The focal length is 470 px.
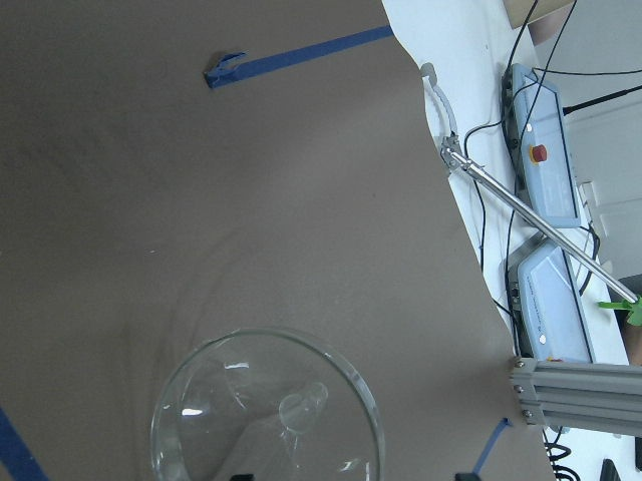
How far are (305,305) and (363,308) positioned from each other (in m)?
0.060

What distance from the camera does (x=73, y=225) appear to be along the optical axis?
0.736 feet

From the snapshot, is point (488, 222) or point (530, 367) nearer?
point (530, 367)

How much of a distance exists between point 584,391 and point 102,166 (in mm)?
463

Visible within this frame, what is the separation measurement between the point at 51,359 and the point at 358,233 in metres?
0.226

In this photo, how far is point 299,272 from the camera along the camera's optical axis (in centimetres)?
31.9

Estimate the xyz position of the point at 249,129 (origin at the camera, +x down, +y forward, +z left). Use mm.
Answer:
(-74, 306, 47)

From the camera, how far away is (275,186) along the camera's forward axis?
12.39 inches

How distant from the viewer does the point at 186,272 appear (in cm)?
26.1

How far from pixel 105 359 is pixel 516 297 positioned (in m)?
0.660

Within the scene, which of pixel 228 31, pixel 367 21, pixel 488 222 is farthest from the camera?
pixel 488 222

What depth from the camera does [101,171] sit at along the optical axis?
0.778ft

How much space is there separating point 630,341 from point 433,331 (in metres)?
1.163

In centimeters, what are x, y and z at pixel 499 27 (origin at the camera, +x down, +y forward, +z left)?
(-40.5, 87.5, -33.5)

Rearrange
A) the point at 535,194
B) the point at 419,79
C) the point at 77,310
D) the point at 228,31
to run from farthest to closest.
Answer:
the point at 535,194 > the point at 419,79 > the point at 228,31 > the point at 77,310

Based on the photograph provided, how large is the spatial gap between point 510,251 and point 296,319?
0.571 meters

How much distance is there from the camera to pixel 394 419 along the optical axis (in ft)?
1.201

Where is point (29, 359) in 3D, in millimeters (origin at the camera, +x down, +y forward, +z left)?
(51, 204, 128)

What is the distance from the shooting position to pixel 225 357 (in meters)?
0.258

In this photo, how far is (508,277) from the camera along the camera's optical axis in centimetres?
75.3

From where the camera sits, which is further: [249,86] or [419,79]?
[419,79]

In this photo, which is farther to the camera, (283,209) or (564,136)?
(564,136)

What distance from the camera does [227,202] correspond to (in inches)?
11.28
